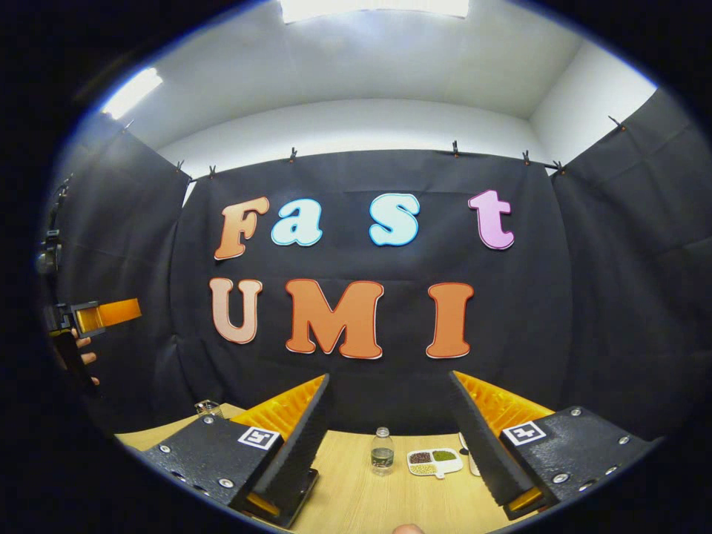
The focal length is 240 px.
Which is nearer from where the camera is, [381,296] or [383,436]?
[383,436]

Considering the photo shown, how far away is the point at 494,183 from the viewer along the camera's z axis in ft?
2.811

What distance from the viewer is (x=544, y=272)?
2.340 ft

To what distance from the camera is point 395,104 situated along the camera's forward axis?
1.487 m

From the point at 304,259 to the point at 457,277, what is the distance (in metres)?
0.555

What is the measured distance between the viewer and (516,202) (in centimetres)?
81.3

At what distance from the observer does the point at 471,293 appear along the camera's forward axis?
0.751 metres

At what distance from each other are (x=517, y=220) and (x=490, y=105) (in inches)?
64.44

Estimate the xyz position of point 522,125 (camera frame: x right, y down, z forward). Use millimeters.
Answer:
(1366, -1424, 1302)

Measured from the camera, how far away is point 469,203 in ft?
2.757

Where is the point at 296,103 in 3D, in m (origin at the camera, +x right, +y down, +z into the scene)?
(-0.623, -1.722, 1.656)

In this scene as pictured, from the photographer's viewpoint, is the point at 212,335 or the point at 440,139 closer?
the point at 212,335

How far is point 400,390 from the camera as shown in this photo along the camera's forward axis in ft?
2.381

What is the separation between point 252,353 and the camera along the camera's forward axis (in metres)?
0.812

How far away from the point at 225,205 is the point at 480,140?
5.556 feet

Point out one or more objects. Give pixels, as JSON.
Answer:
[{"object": "glass jar", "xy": [209, 406]}, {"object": "water bottle", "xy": [382, 451]}]

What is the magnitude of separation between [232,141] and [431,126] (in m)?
1.569

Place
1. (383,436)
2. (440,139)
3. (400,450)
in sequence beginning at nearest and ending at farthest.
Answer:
1. (383,436)
2. (400,450)
3. (440,139)
